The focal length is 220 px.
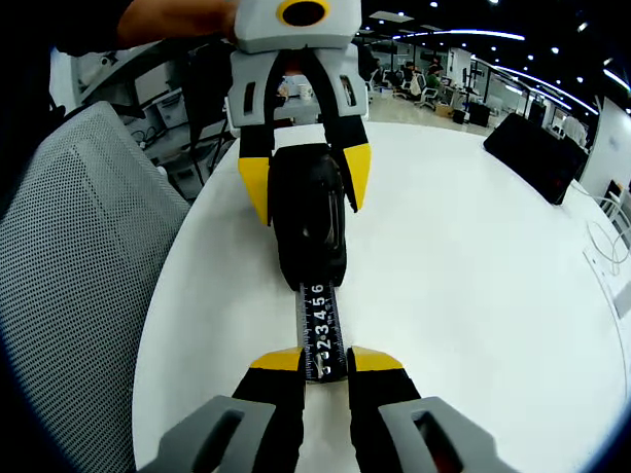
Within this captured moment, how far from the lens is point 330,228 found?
0.124 metres

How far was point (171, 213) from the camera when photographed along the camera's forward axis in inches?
9.04

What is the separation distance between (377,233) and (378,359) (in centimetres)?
12.5

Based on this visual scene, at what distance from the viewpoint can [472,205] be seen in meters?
0.220

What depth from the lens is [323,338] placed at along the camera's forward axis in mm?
115

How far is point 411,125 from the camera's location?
437 millimetres

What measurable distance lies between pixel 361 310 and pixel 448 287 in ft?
0.244

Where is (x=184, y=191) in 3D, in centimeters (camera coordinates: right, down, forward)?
(-90.8, -31.9, 130.5)

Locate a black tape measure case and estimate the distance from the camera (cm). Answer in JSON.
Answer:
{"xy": [309, 225], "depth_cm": 12.2}

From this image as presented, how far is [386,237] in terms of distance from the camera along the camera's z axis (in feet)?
0.625

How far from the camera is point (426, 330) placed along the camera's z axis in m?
0.126

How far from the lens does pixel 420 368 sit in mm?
108

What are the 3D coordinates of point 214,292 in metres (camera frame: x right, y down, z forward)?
(-0.082, 0.045, 0.160)

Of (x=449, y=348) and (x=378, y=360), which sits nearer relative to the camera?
(x=378, y=360)

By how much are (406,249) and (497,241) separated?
11.9cm

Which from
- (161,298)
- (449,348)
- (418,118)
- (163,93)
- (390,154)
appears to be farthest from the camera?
(418,118)

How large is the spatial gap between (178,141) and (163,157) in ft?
1.641

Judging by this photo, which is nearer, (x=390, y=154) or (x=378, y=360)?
(x=378, y=360)
